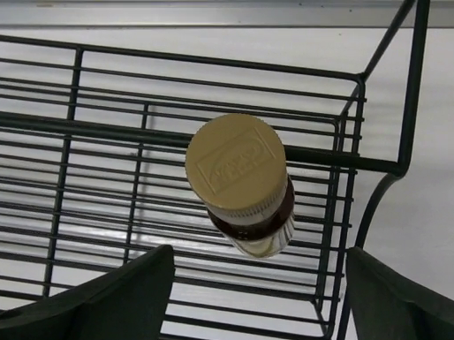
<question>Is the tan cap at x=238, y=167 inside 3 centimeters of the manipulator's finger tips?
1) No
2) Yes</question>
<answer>1)</answer>
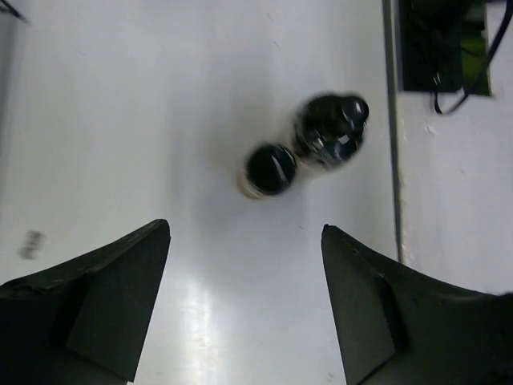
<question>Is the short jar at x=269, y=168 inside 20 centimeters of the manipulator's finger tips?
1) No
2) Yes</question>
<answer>2)</answer>
